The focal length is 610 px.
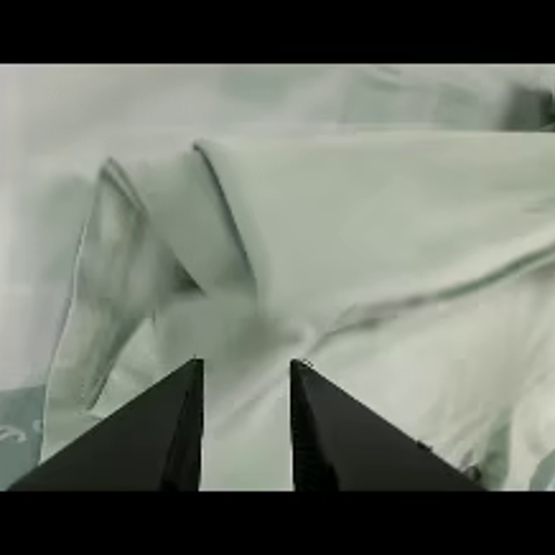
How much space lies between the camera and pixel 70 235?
22.9 cm

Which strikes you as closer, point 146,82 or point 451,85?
point 146,82

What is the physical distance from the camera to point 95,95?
221 millimetres

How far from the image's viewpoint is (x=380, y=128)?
13.18 inches

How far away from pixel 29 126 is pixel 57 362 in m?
0.090

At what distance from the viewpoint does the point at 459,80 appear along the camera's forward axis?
14.63 inches

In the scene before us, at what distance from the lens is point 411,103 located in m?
0.347

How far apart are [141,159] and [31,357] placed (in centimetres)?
8.8

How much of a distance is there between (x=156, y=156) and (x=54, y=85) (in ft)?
0.160

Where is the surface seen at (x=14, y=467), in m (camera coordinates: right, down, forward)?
(-0.103, 0.074, 0.235)

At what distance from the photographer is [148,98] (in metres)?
0.236

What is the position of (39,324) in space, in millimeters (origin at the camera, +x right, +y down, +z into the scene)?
(-91, 18, 230)

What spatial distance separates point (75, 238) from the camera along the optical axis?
0.757 feet

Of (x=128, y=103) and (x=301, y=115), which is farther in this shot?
(x=301, y=115)

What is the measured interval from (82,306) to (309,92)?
14.6 centimetres

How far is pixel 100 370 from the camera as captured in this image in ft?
0.791

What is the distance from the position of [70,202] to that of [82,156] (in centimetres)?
1.8

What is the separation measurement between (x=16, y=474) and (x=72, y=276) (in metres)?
0.082

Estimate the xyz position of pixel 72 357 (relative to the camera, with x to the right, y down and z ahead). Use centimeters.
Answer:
(-8.1, 3.2, 23.8)

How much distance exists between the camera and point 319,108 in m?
0.301
